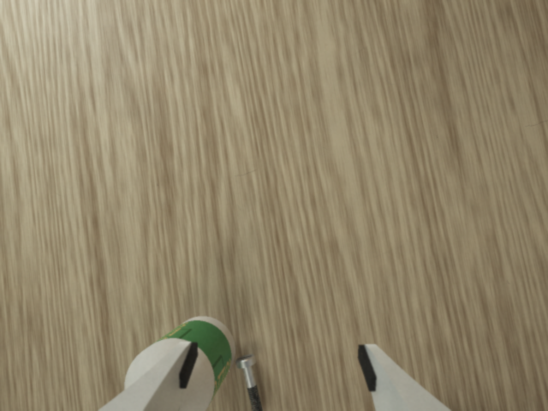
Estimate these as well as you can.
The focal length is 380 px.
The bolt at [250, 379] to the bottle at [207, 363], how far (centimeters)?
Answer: 6.7
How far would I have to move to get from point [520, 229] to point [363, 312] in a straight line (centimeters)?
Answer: 13.2
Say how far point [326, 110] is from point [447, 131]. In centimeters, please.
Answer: 9.5
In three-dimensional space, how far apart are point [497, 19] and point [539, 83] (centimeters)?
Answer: 6.0
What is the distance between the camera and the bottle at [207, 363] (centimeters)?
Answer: 22.9
